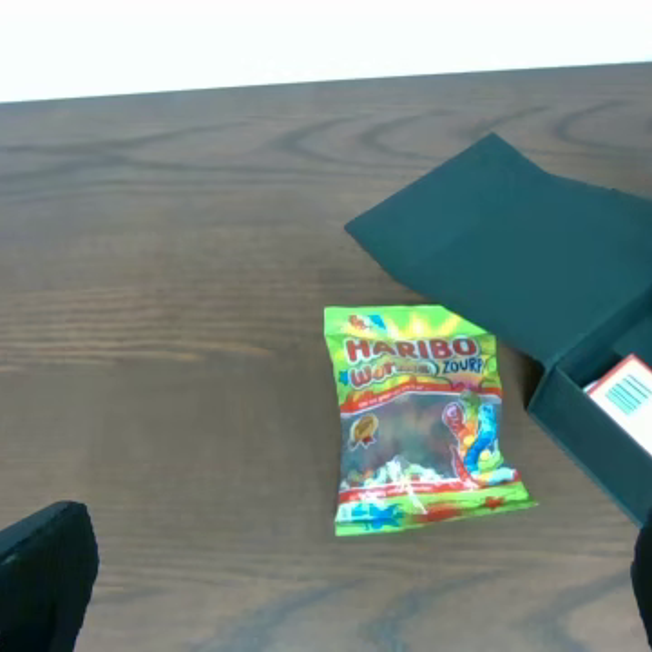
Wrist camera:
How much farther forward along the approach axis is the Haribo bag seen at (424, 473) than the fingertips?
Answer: It's 256 millimeters.
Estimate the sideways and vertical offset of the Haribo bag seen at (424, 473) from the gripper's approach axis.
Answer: The gripper should go 46 millimeters right and 203 millimeters down.
